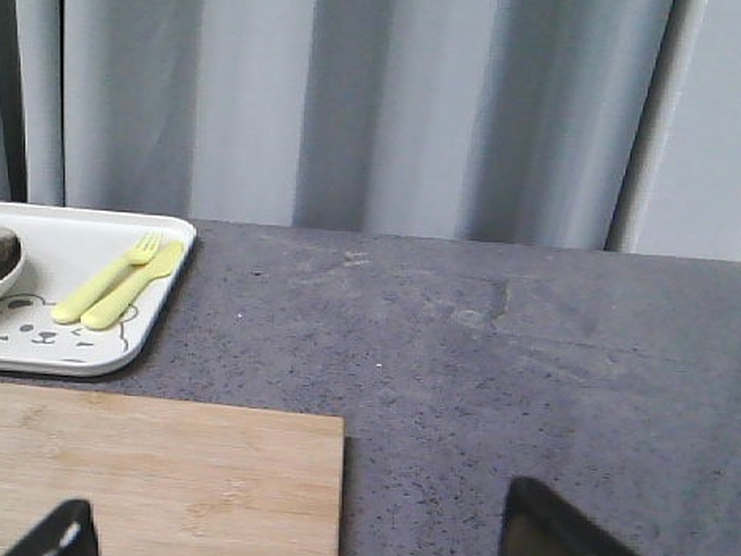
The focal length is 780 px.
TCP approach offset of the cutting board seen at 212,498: 233 mm
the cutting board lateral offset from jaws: 43 mm left
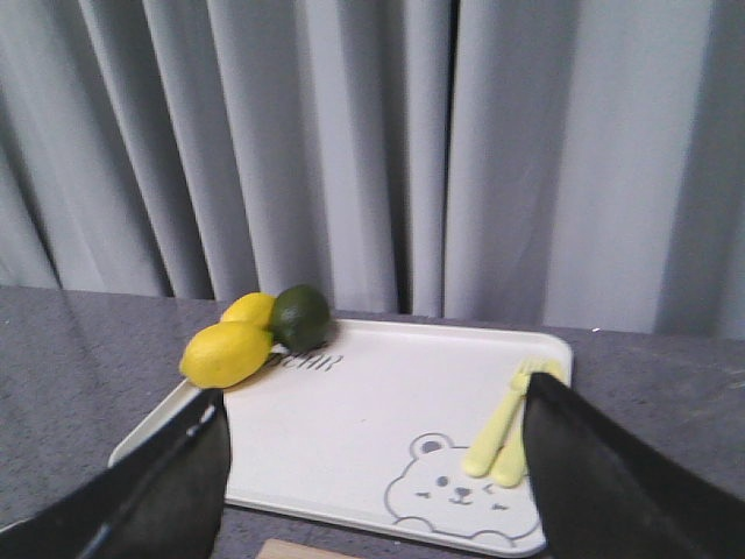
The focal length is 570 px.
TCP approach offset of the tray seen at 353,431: 325 mm
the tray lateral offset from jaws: 19 mm left
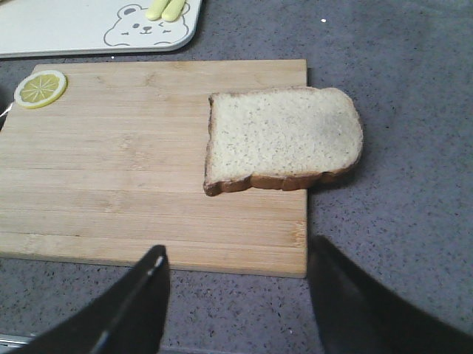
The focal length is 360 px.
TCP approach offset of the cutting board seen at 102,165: 230 mm
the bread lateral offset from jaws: 46 mm right
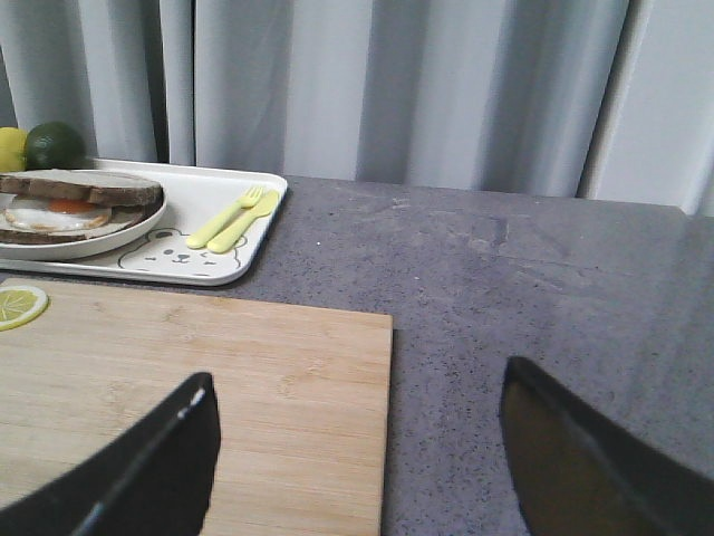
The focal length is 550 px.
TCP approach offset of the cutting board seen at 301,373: 232 mm
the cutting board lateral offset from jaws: 41 mm left
